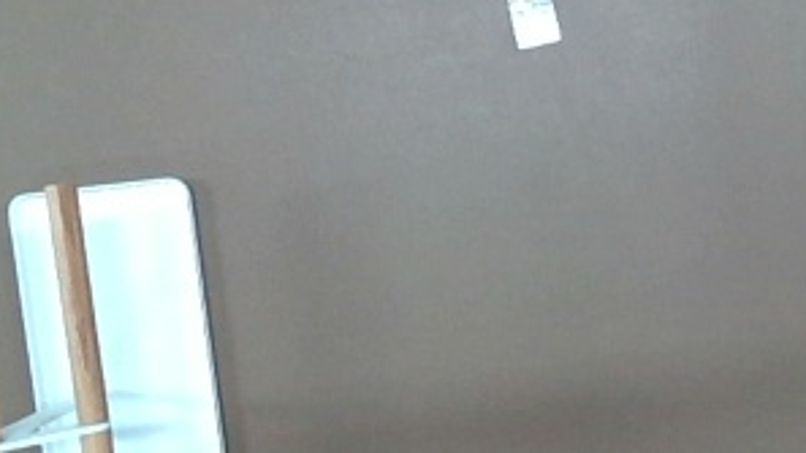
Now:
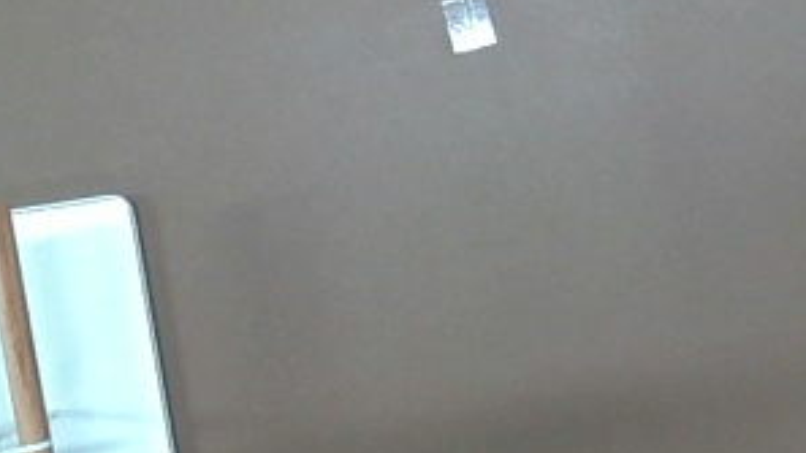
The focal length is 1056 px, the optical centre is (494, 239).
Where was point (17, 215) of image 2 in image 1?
[82, 195]
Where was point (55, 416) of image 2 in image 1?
[113, 397]
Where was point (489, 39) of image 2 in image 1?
[554, 35]
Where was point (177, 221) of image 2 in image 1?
[234, 206]
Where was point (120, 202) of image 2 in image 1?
[179, 185]
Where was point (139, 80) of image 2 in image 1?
[201, 63]
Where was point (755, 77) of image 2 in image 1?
out of view
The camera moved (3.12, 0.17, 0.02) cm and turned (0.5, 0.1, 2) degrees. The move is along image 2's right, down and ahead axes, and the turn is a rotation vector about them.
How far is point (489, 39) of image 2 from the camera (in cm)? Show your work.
Match in image 1: (554, 35)
Lens distortion: small
With the camera's turn undone = (554, 35) rotated by (-0.5, -0.1, -2) degrees = (545, 43)
Parallax in x = 545 - 489 = 56 px
Pixels from centre = 545 - 494 = 51 px
Depth = (focal length * move right - pixels from centre * move ahead) / parallax = (1056 * 3.12 - 51 * 0.02) / 56 = (3294.72 - 1.02) / 56 = 3293.7 / 56 = 58.8 cm
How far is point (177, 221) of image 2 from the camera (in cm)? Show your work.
Match in image 1: (234, 206)
Lens distortion: small
With the camera's turn undone = (234, 206) rotated by (-0.5, -0.1, -2) degrees = (231, 224)
Parallax in x = 231 - 177 = 54 px
Pixels from centre = 231 - 494 = -263 px
Depth = (focal length * move right - pixels from centre * move ahead) / parallax = (1056 * 3.12 - (-263) * 0.02) / 54 = (3294.72 - (-5.26)) / 54 = 3299.98 / 54 = 61.1 cm
